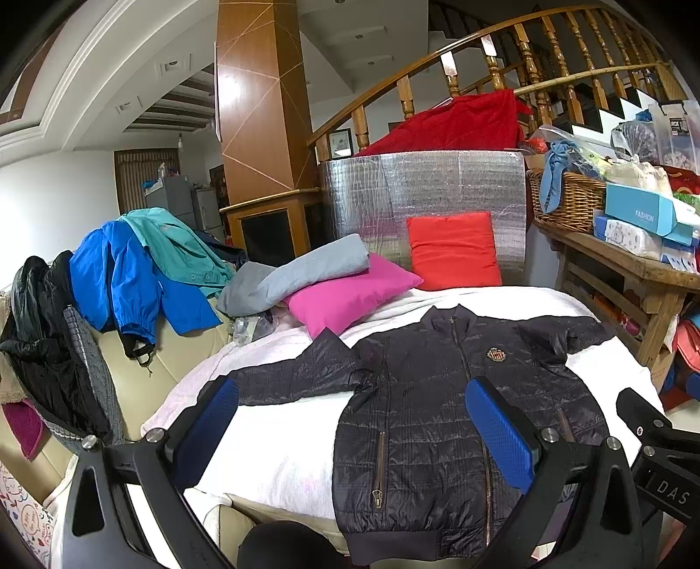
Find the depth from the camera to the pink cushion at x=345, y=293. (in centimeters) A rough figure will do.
Approximately 78 centimeters.

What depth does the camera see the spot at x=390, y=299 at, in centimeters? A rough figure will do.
It's about 91 centimeters away.

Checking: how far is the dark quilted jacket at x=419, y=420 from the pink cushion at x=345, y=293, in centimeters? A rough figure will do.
That's roughly 44 centimeters.

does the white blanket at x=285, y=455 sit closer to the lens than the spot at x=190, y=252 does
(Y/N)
Y

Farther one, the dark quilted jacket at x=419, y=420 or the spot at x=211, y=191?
That would be the spot at x=211, y=191.

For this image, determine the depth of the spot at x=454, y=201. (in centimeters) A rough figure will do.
It's roughly 116 centimeters from the lens.

